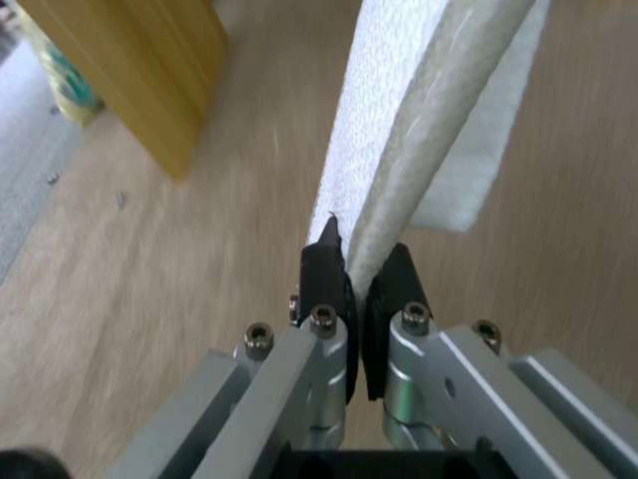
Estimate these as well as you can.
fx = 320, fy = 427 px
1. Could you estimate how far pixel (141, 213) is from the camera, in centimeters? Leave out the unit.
61.9
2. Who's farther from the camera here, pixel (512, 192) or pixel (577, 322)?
pixel (512, 192)
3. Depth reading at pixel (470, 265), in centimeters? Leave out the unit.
31.1
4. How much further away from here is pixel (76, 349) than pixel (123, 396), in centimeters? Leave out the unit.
9.2
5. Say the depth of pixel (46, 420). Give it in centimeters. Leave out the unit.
49.4
